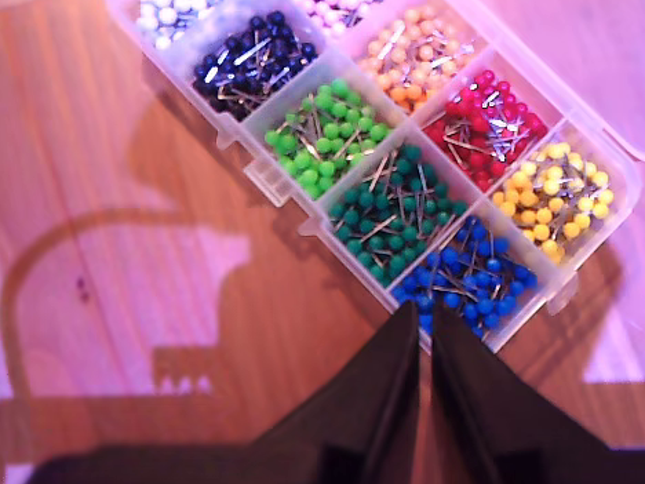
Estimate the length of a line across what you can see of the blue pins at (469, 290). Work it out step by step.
Real size ≈ 2.3 cm
Endpoints: (434, 252), (501, 324)
Apparent size = sqrt((501 - 434)^2 + (324 - 252)^2) = 98 px
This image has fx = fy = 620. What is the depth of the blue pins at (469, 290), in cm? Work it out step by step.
Depth = focal length * real size / apparent size = 620 * 2.3 / 98 = 14.6 cm
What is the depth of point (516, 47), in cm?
15.6
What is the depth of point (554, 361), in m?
0.153
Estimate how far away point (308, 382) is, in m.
0.148
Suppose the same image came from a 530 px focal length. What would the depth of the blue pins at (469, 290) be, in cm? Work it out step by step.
Depth = focal length * real size / apparent size = 530 * 2.3 / 98 = 12.4 cm
